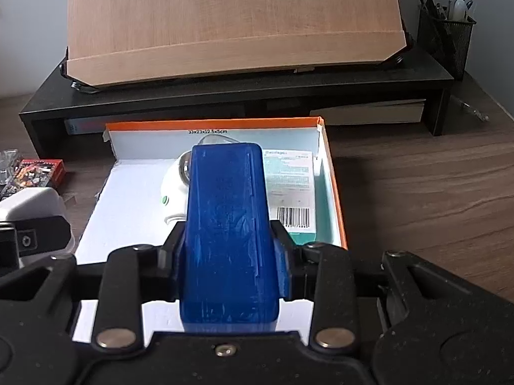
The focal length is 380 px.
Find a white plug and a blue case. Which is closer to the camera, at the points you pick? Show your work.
White plug: pixel (173, 190), depth ≈ 29.4 cm
Blue case: pixel (227, 230), depth ≈ 12.1 cm
Comparison: 12.1 < 29.4
Answer: blue case
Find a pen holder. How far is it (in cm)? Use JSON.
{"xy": [447, 35], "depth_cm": 45.6}
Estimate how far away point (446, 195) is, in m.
0.320
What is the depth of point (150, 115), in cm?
38.9
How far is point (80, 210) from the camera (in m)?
0.355
